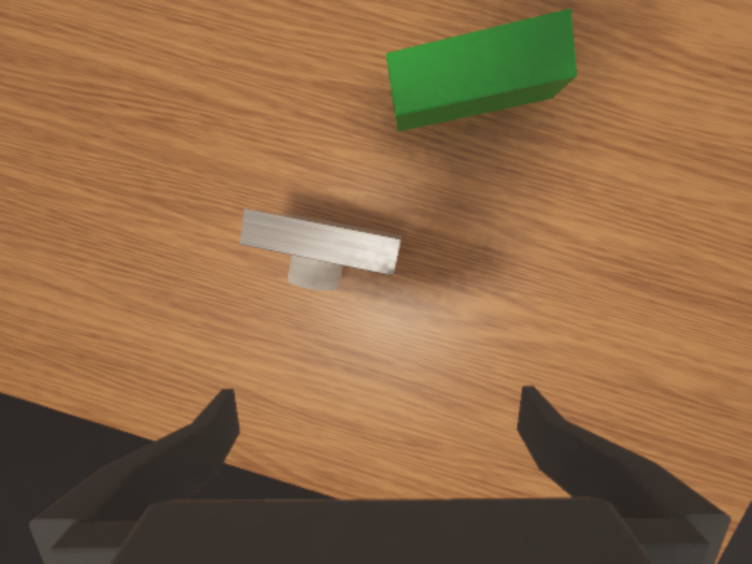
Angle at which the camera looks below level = 79 deg
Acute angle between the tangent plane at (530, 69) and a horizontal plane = 0 deg
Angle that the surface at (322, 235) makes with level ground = 0 deg
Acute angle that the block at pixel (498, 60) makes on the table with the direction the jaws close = 10 deg
